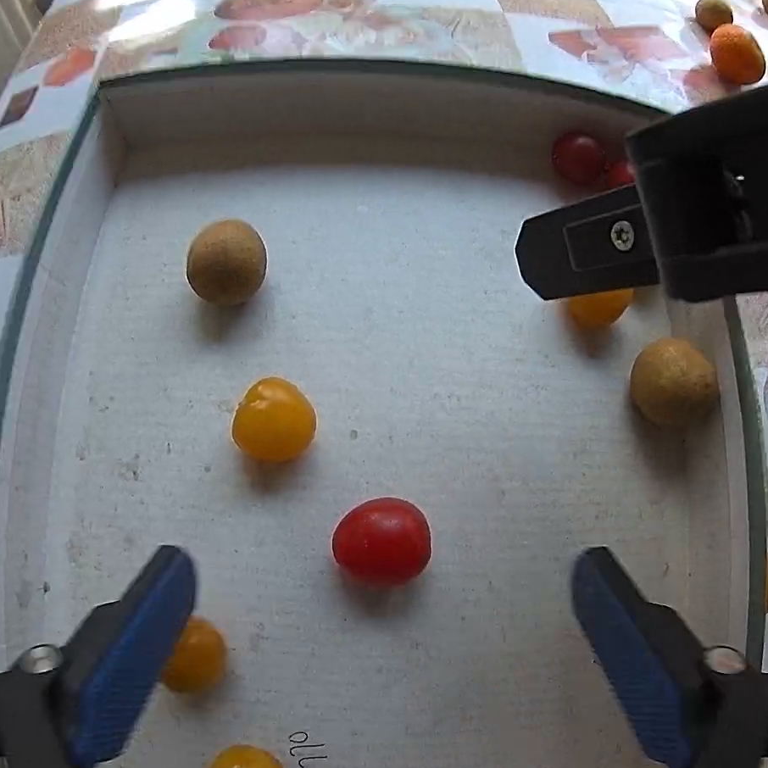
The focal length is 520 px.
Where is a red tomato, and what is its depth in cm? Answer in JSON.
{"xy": [381, 540], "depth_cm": 12.3}
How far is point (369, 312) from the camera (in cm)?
15.6
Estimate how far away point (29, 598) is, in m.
0.12
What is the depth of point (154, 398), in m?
0.15
